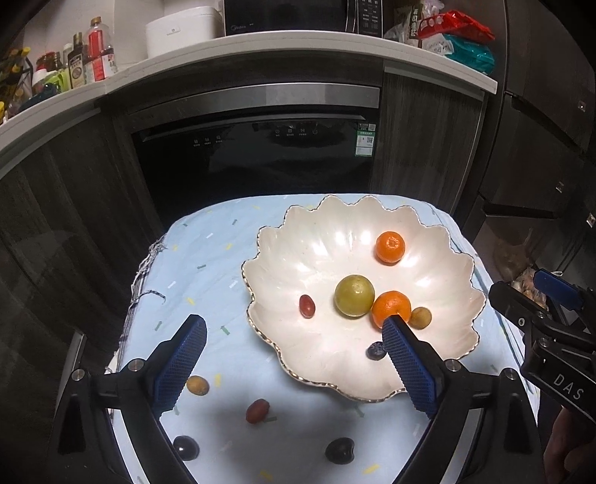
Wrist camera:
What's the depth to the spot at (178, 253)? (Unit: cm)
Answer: 34.8 cm
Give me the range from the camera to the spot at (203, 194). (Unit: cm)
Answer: 56.3 cm
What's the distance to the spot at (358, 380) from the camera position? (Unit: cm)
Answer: 19.3 cm
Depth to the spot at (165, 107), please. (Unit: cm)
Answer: 39.2 cm
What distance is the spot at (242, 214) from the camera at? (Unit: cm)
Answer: 42.7 cm
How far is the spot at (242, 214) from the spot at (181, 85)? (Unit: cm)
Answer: 31.7 cm
